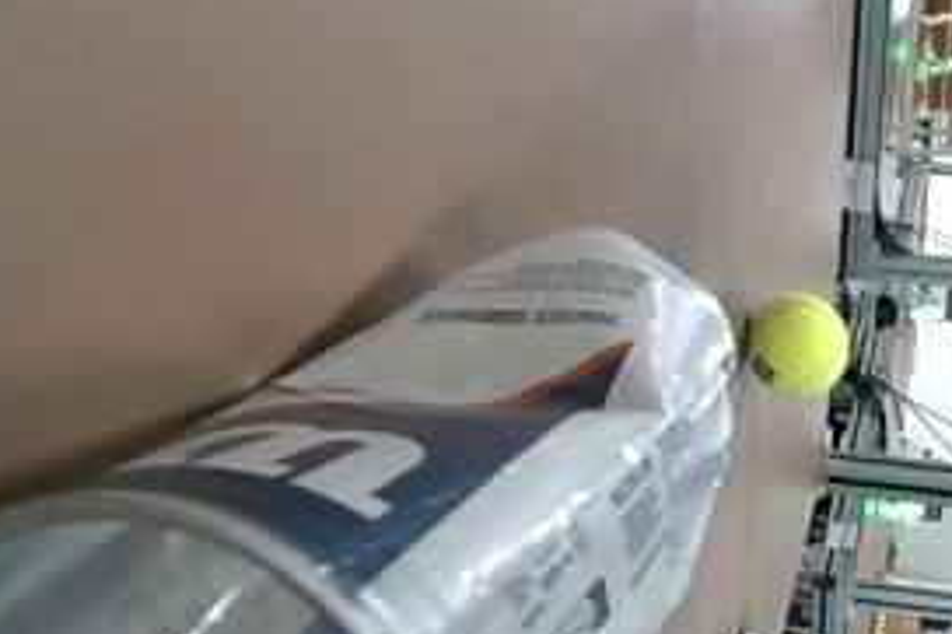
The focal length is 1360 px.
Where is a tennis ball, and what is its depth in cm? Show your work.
Pixel: (799, 338)
Edge pixels: (798, 295), (798, 397)
Apparent span = 397 - 295 = 102 px
True span ≈ 6.6 cm
Depth = focal length · true span / apparent span = 1360 · 6.6 / 102 = 88.0 cm
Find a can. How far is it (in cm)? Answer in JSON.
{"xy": [365, 600], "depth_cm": 14.5}
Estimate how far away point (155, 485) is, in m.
0.16
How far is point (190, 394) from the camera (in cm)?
22.9
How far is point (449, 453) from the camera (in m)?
0.19
